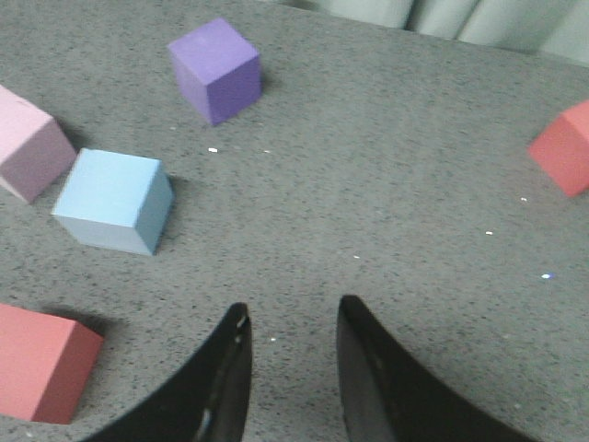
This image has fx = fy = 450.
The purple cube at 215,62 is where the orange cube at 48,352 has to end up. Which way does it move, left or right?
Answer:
right
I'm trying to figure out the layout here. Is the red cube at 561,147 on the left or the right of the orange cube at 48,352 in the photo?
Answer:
right
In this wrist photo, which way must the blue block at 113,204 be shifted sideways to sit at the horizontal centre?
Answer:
right
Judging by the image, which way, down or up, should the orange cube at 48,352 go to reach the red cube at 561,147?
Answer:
up
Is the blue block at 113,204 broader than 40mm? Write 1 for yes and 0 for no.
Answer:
1
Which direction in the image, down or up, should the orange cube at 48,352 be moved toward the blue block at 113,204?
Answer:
up
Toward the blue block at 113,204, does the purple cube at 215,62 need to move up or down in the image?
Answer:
down
